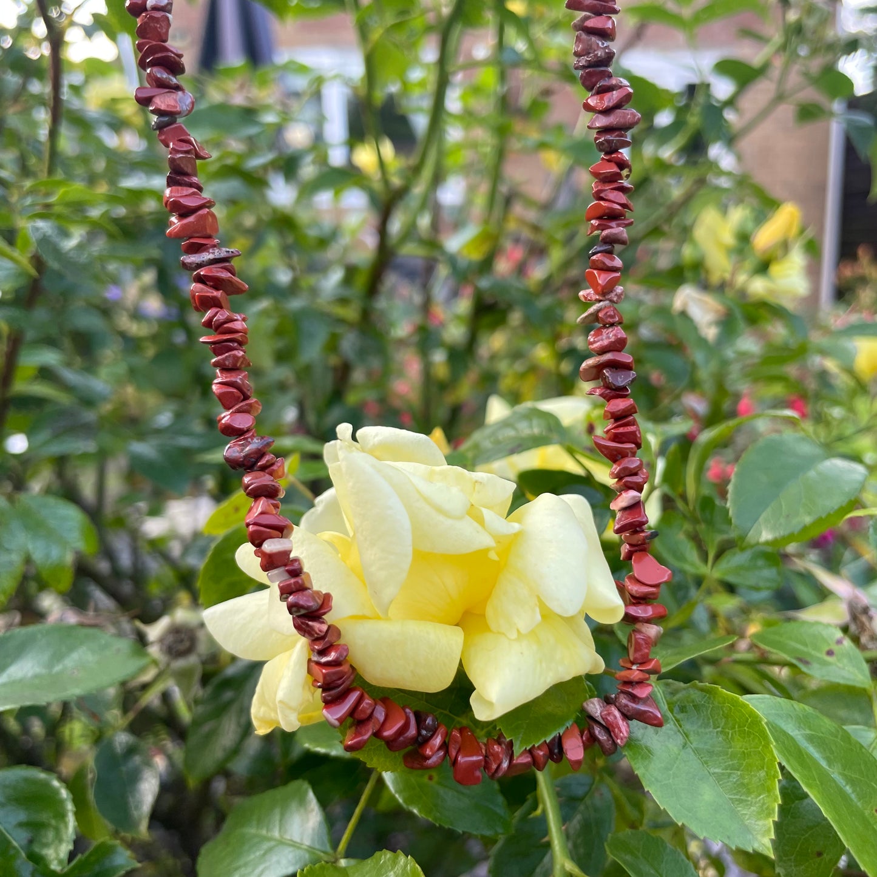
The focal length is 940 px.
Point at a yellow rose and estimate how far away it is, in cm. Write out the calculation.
Pixel: (429, 582)
Edge pixels: (204, 614), (608, 572)
Span in the image = sqrt((608 - 204)^2 + (614 - 572)^2) = 406 px
True span ≈ 8.4 cm
Depth = focal length * true span / span in the image = 940 * 8.4 / 406 = 19.4 cm
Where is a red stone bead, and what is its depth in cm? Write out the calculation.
Pixel: (468, 760)
Edge pixels: (467, 728), (468, 785)
Span in the image = sqrt((468 - 467)^2 + (785 - 728)^2) = 57 px
True span ≈ 1.2 cm
Depth = focal length * true span / span in the image = 940 * 1.2 / 57 = 19.8 cm
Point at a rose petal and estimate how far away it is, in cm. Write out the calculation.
Pixel: (522, 662)
Edge pixels: (467, 674), (592, 646)
Span in the image = sqrt((592 - 467)^2 + (674 - 646)^2) = 128 px
True span ≈ 2.6 cm
Depth = focal length * true span / span in the image = 940 * 2.6 / 128 = 19.1 cm
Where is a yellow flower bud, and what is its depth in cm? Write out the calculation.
Pixel: (777, 230)
Edge pixels: (757, 253), (797, 206)
Span in the image = sqrt((797 - 757)^2 + (253 - 206)^2) = 62 px
True span ≈ 3.3 cm
Depth = focal length * true span / span in the image = 940 * 3.3 / 62 = 50.0 cm
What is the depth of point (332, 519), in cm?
22.3
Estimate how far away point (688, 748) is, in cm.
19.9
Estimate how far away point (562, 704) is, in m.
0.20
